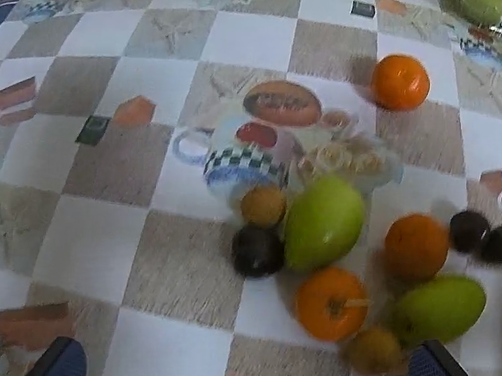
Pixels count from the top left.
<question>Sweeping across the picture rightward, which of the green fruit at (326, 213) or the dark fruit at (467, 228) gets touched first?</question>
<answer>The green fruit.</answer>
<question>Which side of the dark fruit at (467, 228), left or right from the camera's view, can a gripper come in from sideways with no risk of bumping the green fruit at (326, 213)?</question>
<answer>Right.</answer>
